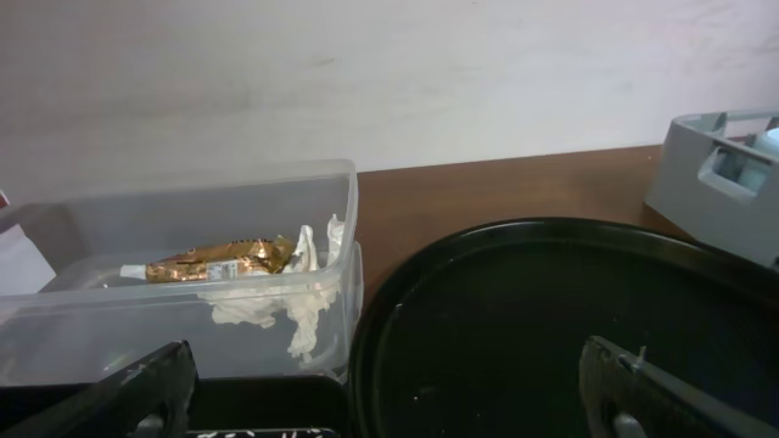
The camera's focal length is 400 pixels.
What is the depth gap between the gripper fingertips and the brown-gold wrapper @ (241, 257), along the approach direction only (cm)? About 25.5 cm along the axis.
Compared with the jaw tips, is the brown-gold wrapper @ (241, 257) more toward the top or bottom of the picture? The brown-gold wrapper @ (241, 257) is closer to the top edge than the jaw tips.
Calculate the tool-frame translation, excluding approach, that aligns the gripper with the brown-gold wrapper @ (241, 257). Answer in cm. Shift 14.5 cm to the left and 12.8 cm down.
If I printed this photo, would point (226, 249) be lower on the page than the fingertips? No.
